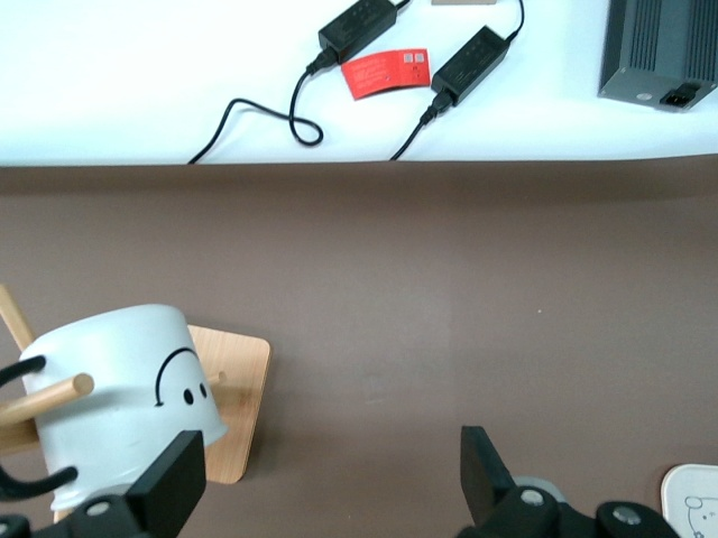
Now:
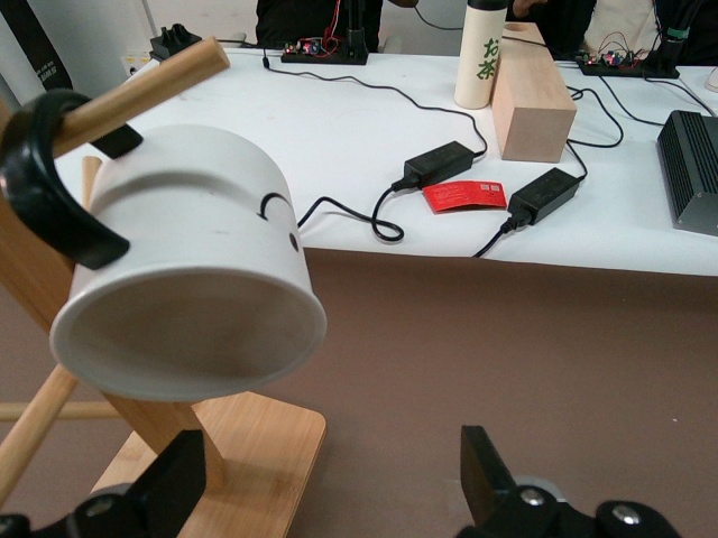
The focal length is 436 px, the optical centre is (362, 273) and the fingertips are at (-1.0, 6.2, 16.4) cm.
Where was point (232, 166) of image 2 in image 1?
[125, 367]
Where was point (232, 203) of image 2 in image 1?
[134, 409]
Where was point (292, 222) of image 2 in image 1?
[184, 368]
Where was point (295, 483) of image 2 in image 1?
[254, 394]
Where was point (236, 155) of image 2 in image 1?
[124, 350]
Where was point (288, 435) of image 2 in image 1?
[243, 359]
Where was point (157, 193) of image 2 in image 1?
[78, 422]
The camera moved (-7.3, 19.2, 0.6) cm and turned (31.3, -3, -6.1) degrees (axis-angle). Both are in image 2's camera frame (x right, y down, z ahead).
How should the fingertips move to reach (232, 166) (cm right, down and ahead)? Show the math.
Same point in image 1: (125, 367)
Lens distortion: small
Corrected for the turn = (125, 367) rotated by (-31.3, 3, 6.1) degrees = (60, 638)
Shift in y = 638 - 166 = 472 px
Pixels from centre = 638 - 273 = 365 px
Depth = (focal length * move down - pixels from centre * move ahead) / shift = (436 * 19.2 - 365 * 0.6) / 472 = (8371.2 - 219) / 472 = 8152.2 / 472 = 17.3 cm
Right of the camera = (x - centre x) * depth / focal length = (232 - 362) * 17.3 / 436 = -5.2 cm
Down from the camera = (y - centre y) * depth / focal length = (166 - 273) * 17.3 / 436 = -4.2 cm
Offset = (right, down, depth) - fingertips = (-5.2, -4.2, 17.3) - (-1.0, 6.2, 16.4) = (-4.2, -10.4, 0.9) cm
Between the fingers? no
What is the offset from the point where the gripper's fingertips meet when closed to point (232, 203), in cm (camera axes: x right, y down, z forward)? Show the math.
Same point in image 1: (134, 409)
Lens distortion: small
Corrected for the turn = (134, 409) rotated by (-31.3, 3, 6.1) degrees = (45, 713)
Shift in y = 713 - 203 = 510 px
Pixels from centre = 713 - 273 = 440 px
Depth = (focal length * move down - pixels from centre * move ahead) / shift = (436 * 19.2 - 440 * 0.6) / 510 = (8371.2 - 264) / 510 = 8107.2 / 510 = 15.9 cm
Right of the camera = (x - centre x) * depth / focal length = (232 - 362) * 15.9 / 436 = -4.7 cm
Down from the camera = (y - centre y) * depth / focal length = (203 - 273) * 15.9 / 436 = -2.6 cm
Offset = (right, down, depth) - fingertips = (-4.7, -2.6, 15.9) - (-1.0, 6.2, 16.4) = (-3.7, -8.8, -0.5) cm
Between the fingers? no
